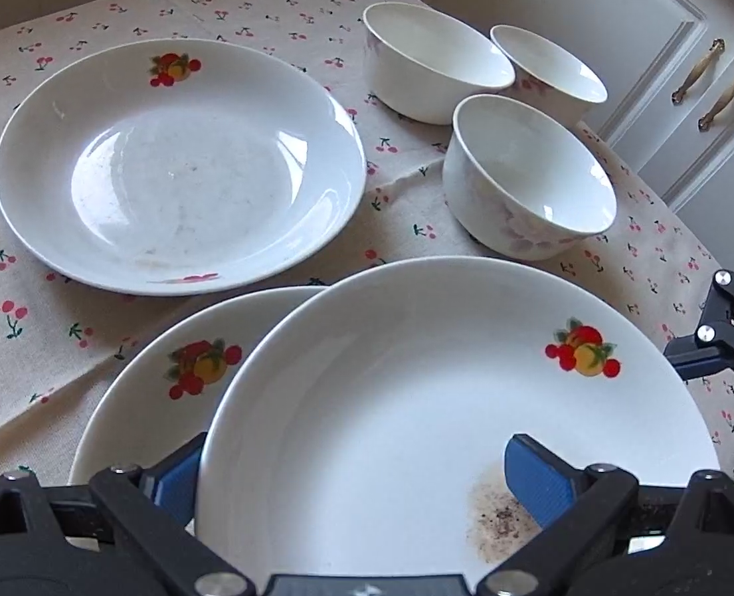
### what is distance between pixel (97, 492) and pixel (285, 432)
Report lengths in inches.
Best guess: 2.6 inches.

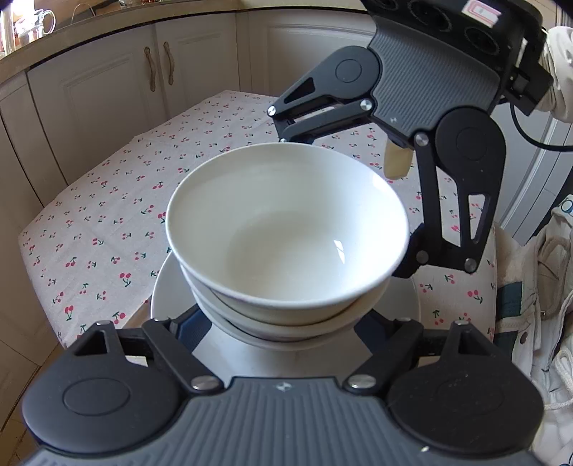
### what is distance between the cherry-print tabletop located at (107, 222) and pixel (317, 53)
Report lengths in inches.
Best guess: 32.5 inches.

